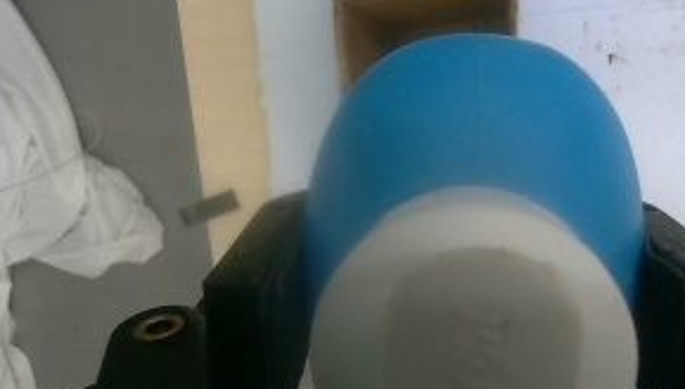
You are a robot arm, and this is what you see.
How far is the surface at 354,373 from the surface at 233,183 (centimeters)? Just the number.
47.2
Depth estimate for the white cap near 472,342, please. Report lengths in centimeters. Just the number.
6.1
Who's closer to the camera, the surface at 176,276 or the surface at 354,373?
surface at 354,373
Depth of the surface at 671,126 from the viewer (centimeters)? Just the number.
38.6
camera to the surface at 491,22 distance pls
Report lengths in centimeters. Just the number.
30.8
